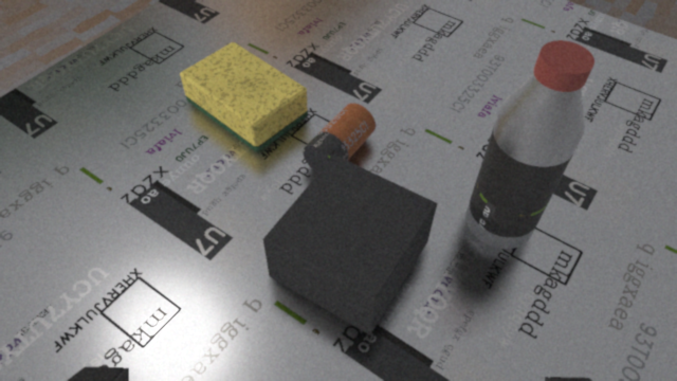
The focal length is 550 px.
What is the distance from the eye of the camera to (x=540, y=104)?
323 mm

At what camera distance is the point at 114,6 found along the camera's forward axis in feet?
6.130

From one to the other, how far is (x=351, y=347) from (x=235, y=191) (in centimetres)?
16.2

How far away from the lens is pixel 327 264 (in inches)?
13.76

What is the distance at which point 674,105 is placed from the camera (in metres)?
0.521

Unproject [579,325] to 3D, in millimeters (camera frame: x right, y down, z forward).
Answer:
(166, 93, 380)

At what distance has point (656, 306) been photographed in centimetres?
39.0

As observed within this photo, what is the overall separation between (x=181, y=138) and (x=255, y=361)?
0.218 metres

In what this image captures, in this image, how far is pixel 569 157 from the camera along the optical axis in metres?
0.347

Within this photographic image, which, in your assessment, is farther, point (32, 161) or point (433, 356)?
point (32, 161)

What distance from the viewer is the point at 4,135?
48.5cm

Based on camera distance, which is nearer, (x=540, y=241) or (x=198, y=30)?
(x=540, y=241)

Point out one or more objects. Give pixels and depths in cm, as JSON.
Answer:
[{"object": "sponge", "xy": [245, 95], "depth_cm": 47.2}, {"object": "bottle", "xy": [530, 147], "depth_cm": 33.5}, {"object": "battery", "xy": [340, 137], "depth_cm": 44.5}, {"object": "box", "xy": [349, 241], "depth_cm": 36.0}]

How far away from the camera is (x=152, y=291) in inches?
15.43

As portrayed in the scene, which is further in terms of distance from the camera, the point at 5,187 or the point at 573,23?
the point at 573,23

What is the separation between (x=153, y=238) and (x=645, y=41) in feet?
1.733

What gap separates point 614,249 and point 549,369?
11.8 centimetres

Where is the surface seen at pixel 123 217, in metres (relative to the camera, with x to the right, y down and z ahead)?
(-0.168, 0.021, 0.432)
